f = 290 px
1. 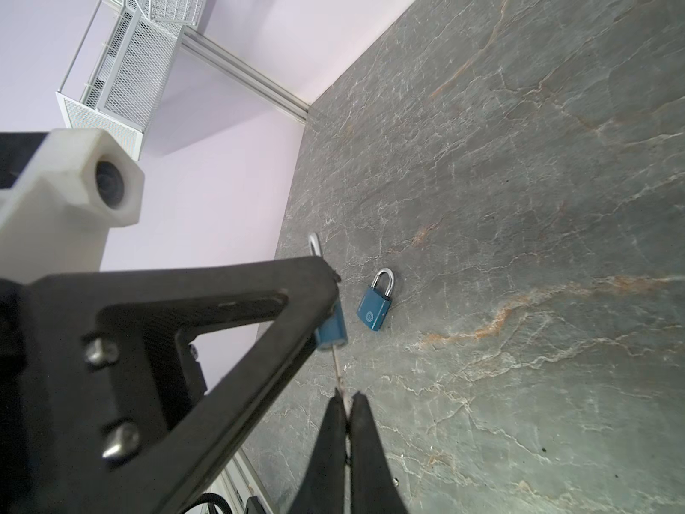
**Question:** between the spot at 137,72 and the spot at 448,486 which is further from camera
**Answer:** spot at 137,72

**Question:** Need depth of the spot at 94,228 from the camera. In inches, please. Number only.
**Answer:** 4.9

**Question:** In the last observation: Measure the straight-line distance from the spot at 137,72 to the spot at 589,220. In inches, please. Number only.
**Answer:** 23.0

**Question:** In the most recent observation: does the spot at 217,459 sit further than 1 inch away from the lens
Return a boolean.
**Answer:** true

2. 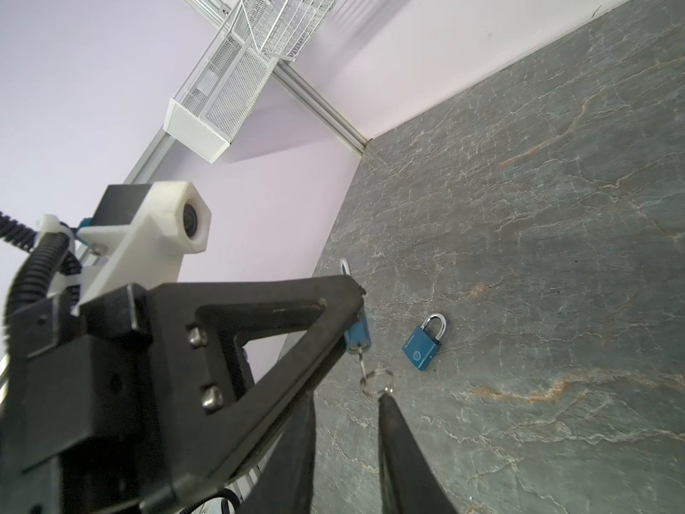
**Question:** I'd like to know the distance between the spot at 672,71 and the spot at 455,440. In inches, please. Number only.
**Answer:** 15.2

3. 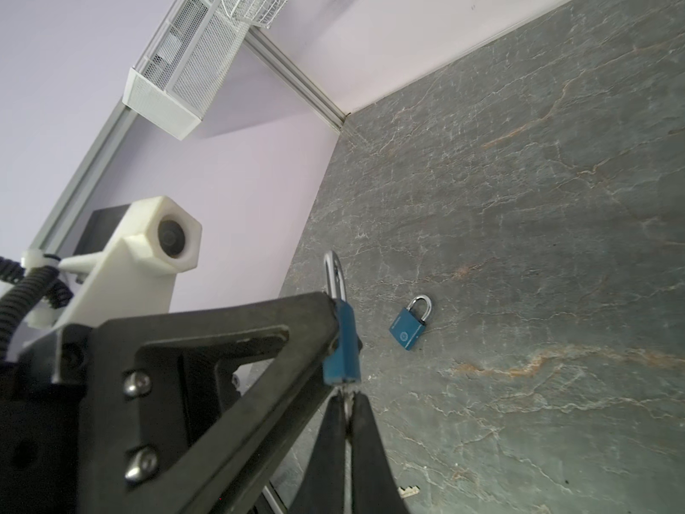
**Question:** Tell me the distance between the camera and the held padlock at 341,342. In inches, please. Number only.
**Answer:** 3.9

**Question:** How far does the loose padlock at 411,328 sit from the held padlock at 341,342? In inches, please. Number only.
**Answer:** 10.4

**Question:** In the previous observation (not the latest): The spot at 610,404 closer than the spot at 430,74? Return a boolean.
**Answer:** true

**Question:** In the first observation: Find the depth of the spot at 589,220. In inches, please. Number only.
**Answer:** 7.3

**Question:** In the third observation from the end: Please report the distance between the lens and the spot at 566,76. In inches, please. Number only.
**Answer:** 8.6

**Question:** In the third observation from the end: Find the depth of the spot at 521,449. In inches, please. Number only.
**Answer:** 7.4

